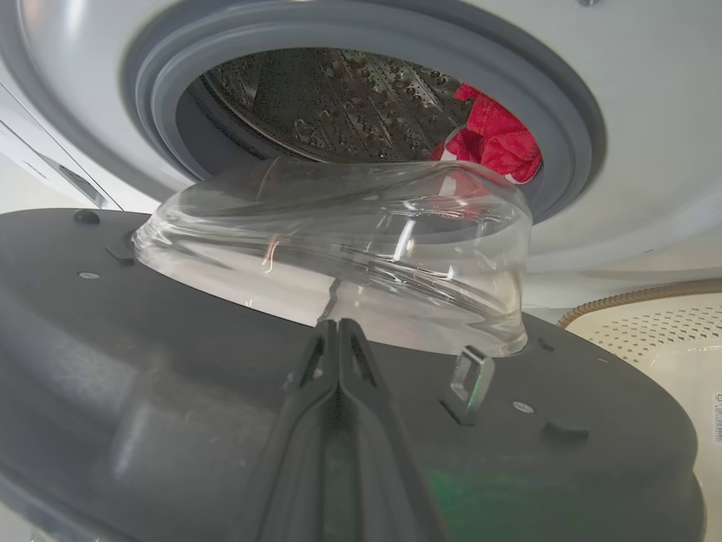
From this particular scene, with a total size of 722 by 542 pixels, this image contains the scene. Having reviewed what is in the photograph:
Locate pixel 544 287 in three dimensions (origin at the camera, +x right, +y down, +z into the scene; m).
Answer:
(0.230, 0.021, 0.488)

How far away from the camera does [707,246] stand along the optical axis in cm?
30.9

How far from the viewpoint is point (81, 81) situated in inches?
9.22

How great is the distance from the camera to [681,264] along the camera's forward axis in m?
0.35

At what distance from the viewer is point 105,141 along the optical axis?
311 millimetres

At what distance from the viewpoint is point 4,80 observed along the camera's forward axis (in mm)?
230

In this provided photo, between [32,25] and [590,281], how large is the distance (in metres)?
0.53

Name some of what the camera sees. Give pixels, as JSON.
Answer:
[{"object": "machine", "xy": [635, 114]}, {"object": "door", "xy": [72, 360]}, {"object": "clothes", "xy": [499, 139]}]

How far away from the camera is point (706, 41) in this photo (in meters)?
0.15

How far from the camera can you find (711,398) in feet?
1.31

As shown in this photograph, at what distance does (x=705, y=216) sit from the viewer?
27.2cm

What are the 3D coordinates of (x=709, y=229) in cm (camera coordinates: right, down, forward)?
(25.4, -3.0, 28.6)
